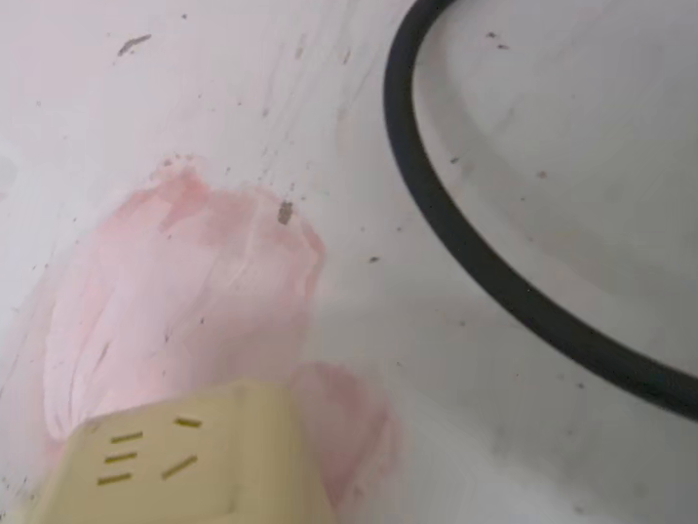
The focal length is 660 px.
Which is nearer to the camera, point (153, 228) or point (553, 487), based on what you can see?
point (553, 487)

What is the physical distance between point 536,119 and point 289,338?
7.9 cm

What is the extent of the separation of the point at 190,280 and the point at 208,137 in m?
0.04

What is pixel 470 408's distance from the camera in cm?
17.3

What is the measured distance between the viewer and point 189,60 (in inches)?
8.20

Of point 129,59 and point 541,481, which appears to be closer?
point 541,481

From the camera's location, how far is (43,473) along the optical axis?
0.20 m

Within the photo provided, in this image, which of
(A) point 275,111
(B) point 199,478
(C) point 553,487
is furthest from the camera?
(A) point 275,111

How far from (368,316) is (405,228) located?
2.3 centimetres

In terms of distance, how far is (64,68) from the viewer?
8.76 inches

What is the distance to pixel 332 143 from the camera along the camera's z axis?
0.628 ft

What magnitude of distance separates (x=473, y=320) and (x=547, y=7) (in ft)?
0.24

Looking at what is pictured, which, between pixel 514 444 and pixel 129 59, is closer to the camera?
pixel 514 444

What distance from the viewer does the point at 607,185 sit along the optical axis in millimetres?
174

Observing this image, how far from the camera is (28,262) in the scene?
0.21 m

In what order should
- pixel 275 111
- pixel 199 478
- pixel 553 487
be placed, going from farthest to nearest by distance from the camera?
pixel 275 111, pixel 553 487, pixel 199 478

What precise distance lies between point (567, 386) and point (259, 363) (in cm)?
7.1

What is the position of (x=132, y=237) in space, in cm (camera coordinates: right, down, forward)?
(-6.9, -0.7, 20.3)

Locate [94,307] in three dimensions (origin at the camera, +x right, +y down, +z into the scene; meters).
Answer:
(-0.082, 0.015, 0.202)

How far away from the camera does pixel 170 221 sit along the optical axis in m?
0.20

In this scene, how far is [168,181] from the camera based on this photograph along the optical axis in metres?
0.20

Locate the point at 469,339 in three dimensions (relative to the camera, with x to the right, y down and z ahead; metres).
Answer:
(0.025, 0.016, 0.175)
